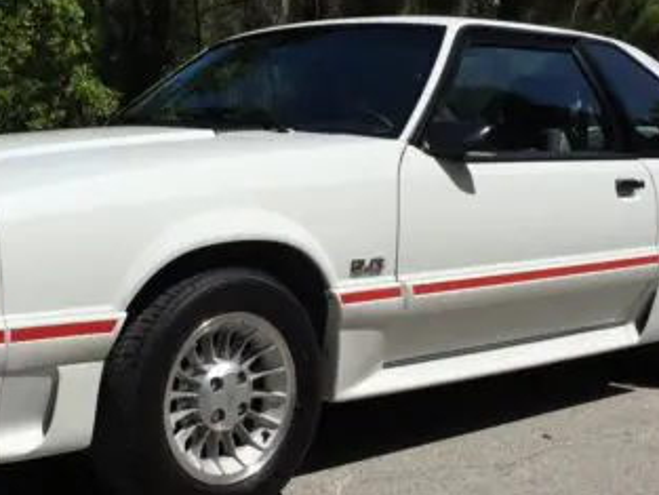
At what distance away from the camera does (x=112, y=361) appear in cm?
372

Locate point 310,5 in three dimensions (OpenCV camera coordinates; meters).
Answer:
(-0.22, -2.84, 14.78)

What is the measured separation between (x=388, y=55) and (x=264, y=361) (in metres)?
1.48

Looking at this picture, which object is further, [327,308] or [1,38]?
[1,38]

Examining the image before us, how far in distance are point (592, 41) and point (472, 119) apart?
1.13m

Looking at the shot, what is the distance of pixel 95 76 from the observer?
13163 millimetres

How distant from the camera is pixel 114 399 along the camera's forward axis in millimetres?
3712

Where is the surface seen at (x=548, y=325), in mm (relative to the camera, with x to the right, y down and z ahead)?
(878, 313, 5171)

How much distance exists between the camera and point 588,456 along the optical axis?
500cm

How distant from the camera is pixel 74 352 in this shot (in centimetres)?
359

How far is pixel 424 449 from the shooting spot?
5.03 m

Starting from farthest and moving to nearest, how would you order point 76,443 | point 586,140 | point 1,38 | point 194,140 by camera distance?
1. point 1,38
2. point 586,140
3. point 194,140
4. point 76,443

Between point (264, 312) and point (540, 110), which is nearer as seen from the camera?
point (264, 312)

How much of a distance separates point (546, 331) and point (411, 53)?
1250 millimetres

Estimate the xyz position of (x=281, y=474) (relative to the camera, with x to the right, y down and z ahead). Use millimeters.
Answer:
(-160, 746, 4161)

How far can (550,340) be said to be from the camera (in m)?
5.23

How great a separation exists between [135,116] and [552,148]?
69.1 inches

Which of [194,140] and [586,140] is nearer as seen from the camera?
[194,140]

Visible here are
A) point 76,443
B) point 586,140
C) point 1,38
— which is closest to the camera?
point 76,443

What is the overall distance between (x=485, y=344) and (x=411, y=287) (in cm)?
60

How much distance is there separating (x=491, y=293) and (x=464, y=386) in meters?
1.50

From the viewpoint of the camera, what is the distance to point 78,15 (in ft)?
41.0

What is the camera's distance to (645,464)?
4.90m
